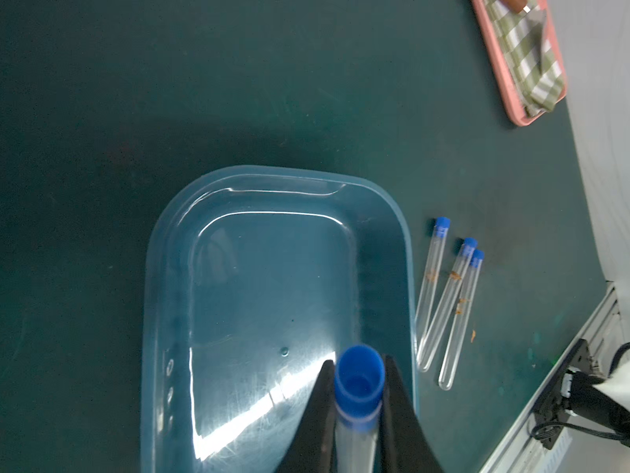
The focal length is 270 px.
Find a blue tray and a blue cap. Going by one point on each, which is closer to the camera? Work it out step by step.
Blue tray: at (278, 258), depth ≈ 21.2 cm
Blue cap: at (360, 368), depth ≈ 7.5 cm
Comparison: 7.5 < 21.2
Closer to the camera: blue cap
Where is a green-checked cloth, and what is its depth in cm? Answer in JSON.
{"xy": [530, 58], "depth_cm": 44.2}
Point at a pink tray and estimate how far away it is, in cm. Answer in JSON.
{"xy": [514, 109], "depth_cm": 40.1}
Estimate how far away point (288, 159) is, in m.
0.225
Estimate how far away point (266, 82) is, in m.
0.219
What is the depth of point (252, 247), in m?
0.202
